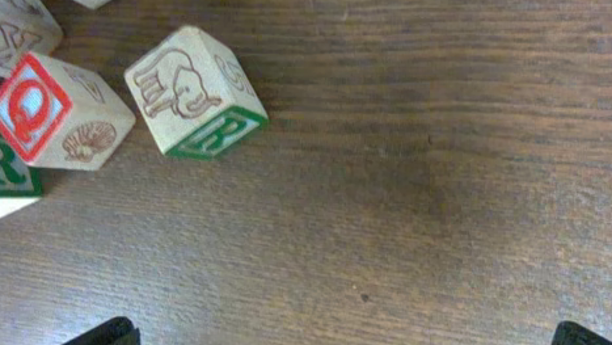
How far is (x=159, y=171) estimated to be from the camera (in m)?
0.179

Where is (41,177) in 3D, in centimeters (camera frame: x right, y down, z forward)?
(-11.7, 0.3, 19.8)

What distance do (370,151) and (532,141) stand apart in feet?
0.178

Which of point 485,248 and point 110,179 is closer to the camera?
point 485,248

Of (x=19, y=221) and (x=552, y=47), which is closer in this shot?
(x=552, y=47)

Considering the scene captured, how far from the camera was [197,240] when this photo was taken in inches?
6.76

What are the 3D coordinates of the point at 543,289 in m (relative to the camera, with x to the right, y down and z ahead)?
(0.077, 0.038, 0.130)

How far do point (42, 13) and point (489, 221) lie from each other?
0.652 ft

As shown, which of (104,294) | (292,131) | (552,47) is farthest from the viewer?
(104,294)

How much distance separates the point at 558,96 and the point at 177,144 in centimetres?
12.5

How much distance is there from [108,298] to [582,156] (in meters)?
0.189

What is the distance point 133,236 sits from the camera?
7.14 inches

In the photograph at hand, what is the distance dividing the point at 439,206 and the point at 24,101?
0.152 m

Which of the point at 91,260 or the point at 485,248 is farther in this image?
the point at 91,260

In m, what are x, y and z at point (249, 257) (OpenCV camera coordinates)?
(-0.021, 0.033, 0.164)

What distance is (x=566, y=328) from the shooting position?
0.084m

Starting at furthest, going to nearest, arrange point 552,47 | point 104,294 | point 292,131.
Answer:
point 104,294, point 292,131, point 552,47

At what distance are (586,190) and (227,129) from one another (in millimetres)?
120

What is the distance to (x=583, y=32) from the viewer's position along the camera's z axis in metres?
0.130

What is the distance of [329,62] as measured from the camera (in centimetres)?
15.8

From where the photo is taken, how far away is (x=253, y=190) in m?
0.165

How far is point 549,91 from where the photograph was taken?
13.2 centimetres

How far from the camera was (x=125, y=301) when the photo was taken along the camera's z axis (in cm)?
18.1
